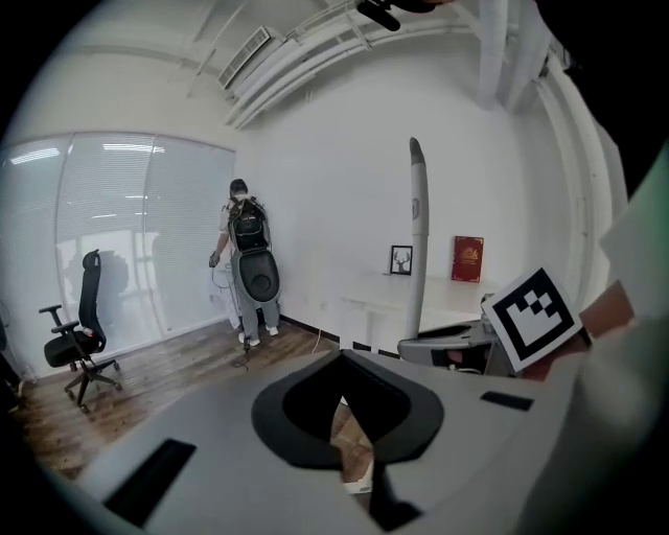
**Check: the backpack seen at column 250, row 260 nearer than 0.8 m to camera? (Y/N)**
N.

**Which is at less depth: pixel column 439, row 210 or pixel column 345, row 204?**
Pixel column 439, row 210 sits closer.

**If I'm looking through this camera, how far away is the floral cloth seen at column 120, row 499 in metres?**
I'd need a view that shows the floral cloth, and this one doesn't.

